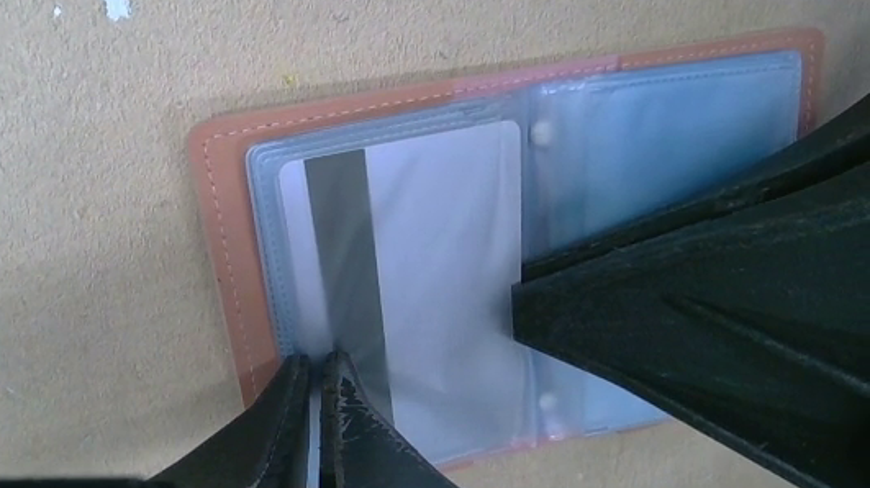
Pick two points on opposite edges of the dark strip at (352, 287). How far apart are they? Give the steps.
Physical size ≈ 1.3 cm
Edge pixels: (324, 291), (378, 285)
Size in pixels = √((378 − 324)² + (291 − 285)²) = 54 px
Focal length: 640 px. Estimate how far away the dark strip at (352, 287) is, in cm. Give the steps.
Depth = focal length × physical size ÷ size in pixels = 640 × 1.3 ÷ 54 = 15.4 cm
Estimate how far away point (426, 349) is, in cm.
15.8
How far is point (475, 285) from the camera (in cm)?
15.6
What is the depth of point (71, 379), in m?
0.14
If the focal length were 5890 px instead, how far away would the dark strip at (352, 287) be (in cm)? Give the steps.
Depth = focal length × physical size ÷ size in pixels = 5890 × 1.3 ÷ 54 = 141.8 cm
